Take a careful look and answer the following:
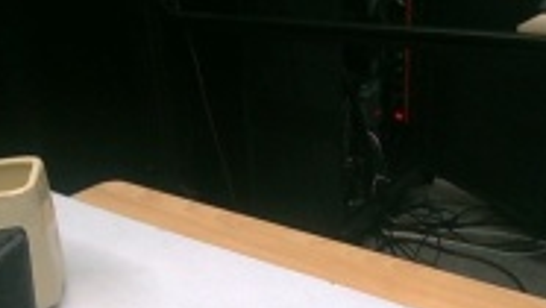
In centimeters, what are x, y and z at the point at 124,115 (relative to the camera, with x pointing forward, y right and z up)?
(154.9, -35.7, 9.0)

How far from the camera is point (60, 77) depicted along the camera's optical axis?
1370 millimetres

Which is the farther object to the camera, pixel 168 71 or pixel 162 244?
pixel 168 71

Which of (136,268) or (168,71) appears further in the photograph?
(168,71)

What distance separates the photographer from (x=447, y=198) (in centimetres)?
235.6

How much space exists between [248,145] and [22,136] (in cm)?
70.4

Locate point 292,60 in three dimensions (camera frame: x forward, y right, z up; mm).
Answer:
(1748, 51, 250)

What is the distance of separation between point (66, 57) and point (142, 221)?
2.629ft

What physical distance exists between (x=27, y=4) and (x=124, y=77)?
0.305m

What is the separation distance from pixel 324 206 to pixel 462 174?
1.969 ft

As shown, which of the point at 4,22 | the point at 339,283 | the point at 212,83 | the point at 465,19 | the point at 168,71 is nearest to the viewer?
the point at 339,283

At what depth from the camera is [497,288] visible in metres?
0.539

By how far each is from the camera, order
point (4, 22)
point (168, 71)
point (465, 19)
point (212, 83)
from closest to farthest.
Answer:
point (4, 22), point (168, 71), point (212, 83), point (465, 19)

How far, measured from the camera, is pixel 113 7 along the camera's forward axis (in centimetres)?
150.5

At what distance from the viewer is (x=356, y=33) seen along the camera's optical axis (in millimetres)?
1283

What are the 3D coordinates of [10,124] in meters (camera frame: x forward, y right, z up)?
(1.273, -0.522, 0.057)

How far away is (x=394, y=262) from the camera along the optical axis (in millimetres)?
589

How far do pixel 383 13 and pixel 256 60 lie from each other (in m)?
0.728

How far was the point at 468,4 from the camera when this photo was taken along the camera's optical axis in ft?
6.467

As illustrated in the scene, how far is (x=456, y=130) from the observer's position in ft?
7.197

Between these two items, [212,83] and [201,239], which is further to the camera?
[212,83]

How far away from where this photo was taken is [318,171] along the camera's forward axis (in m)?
1.834

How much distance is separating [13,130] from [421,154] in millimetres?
1528
